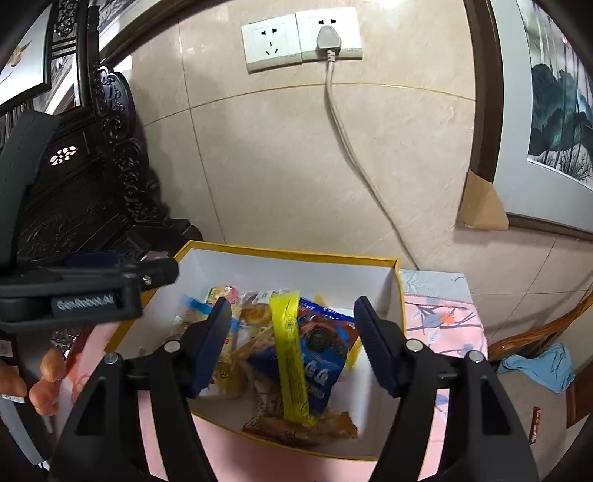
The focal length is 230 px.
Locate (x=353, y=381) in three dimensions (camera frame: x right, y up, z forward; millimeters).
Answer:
(78, -184, 255)

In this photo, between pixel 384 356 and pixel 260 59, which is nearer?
pixel 384 356

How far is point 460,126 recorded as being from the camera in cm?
23.8

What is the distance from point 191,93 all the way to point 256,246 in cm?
34.2

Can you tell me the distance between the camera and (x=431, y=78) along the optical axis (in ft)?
0.70

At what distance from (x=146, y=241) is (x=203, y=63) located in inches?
15.82

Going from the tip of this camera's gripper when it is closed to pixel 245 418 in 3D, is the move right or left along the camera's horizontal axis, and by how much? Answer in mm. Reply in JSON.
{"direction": "left", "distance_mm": 63}

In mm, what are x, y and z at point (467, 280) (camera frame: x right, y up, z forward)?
(381, -83, 391)

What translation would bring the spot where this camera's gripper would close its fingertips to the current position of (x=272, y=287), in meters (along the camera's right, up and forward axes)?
(-0.036, -0.035, 0.231)

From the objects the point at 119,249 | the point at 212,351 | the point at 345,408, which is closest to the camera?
the point at 212,351

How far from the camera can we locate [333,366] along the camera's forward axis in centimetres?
20.3

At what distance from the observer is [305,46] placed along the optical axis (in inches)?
9.08

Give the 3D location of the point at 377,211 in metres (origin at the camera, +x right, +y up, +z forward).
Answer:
(0.142, 0.052, 0.368)

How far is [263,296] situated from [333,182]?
0.21m

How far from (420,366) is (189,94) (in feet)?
1.51

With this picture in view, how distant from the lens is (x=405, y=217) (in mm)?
358

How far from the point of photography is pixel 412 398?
0.162 ft

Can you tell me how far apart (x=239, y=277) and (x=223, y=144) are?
233mm

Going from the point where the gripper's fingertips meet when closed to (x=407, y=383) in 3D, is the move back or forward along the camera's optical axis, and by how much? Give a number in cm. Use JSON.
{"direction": "back", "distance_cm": 7.0}

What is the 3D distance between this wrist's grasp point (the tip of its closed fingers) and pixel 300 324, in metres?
0.13

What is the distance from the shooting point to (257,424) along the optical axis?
18.2 cm

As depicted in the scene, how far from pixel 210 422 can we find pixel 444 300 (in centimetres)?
39.1

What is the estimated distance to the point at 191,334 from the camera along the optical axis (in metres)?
0.09

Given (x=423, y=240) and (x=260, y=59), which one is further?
(x=423, y=240)

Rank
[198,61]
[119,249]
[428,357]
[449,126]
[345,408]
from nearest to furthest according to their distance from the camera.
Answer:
[428,357]
[345,408]
[449,126]
[198,61]
[119,249]

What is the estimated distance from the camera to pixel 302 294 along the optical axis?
13.83 inches

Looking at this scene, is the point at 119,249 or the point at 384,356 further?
the point at 119,249
